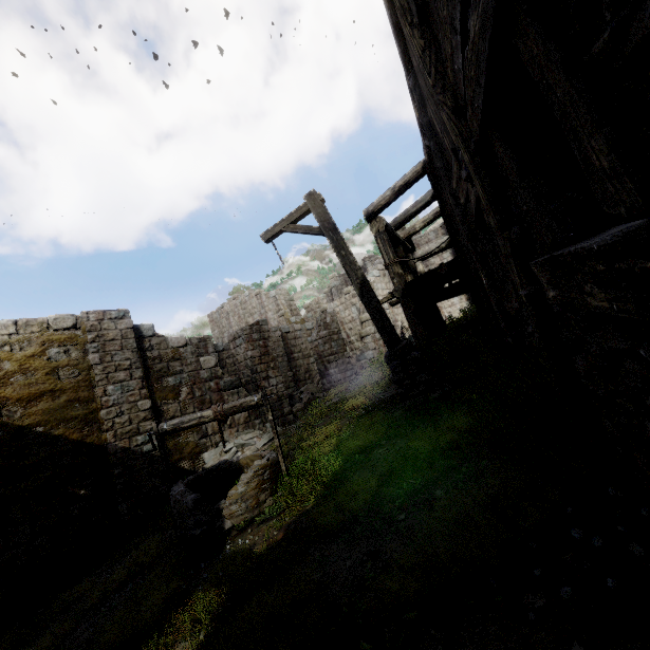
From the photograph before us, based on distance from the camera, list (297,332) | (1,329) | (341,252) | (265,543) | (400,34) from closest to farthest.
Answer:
1. (265,543)
2. (400,34)
3. (341,252)
4. (1,329)
5. (297,332)

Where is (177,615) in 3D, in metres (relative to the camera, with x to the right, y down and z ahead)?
(-1.51, 2.98, 3.51)

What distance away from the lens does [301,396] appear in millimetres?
16046

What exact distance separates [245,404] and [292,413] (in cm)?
807

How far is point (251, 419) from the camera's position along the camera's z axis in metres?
13.4

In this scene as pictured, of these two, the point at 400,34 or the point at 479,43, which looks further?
the point at 400,34

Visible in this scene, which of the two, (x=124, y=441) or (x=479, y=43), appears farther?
(x=124, y=441)

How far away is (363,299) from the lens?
645cm

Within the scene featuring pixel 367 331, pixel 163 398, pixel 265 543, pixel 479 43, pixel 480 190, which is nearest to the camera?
pixel 479 43

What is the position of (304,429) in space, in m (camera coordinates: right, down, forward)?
(-0.60, 3.17, 10.30)

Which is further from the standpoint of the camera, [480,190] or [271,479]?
[271,479]

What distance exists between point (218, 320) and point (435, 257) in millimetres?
22529

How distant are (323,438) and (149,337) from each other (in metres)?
7.38

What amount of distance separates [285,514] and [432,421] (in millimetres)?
2507

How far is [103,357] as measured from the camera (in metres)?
10.3

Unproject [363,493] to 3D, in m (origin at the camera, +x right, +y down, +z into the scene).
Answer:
(0.42, 1.83, 3.70)

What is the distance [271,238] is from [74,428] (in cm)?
782

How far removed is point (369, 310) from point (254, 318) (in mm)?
25674

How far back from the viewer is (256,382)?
45.1ft

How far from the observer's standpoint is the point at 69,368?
9862 mm

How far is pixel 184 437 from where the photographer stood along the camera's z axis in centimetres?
1142

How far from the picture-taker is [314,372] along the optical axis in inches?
915

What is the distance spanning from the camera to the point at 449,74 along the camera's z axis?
2.64 metres
